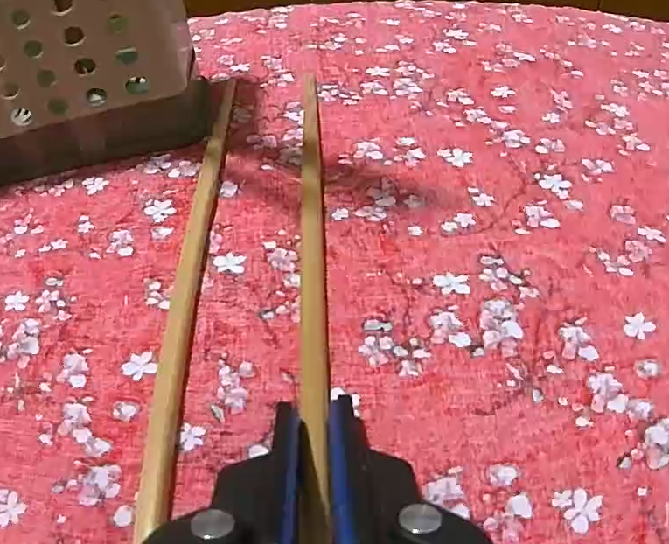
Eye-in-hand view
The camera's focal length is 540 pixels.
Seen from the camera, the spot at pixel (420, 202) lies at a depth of 18.3 centimetres.
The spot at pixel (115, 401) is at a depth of 13.8 centimetres.
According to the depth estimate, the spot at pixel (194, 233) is 17.5 centimetres from the camera.
